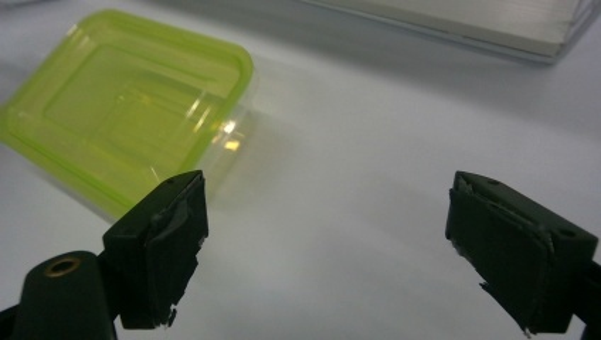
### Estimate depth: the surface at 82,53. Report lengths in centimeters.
Roughly 20.9cm

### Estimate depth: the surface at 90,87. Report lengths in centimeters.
Roughly 20.4cm

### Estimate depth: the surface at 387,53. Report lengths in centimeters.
Roughly 21.2cm

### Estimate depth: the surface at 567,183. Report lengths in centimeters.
Roughly 15.9cm

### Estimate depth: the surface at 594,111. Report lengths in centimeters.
Roughly 16.9cm

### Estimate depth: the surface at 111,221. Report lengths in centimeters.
Roughly 20.6cm

